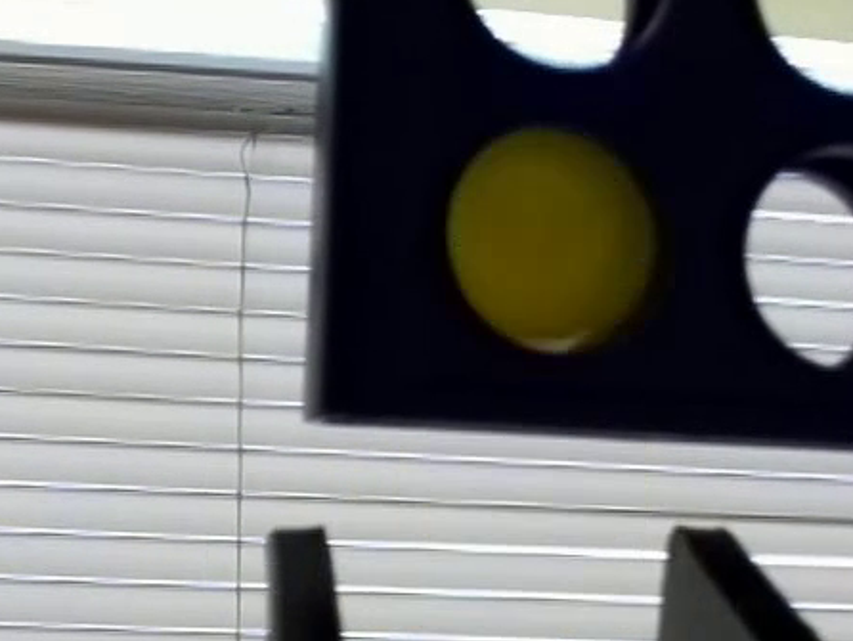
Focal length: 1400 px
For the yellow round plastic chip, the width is 1.0 inches.
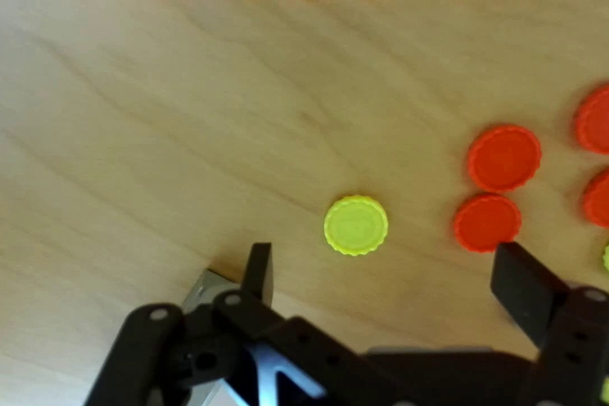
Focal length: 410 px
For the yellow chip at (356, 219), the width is 1.2 inches.
